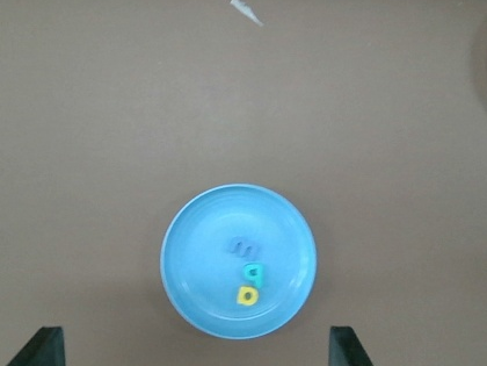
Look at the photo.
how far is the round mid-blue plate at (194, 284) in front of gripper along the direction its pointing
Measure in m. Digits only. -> 0.414
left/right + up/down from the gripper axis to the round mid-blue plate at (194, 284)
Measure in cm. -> left: 3.2, then down: 12.8
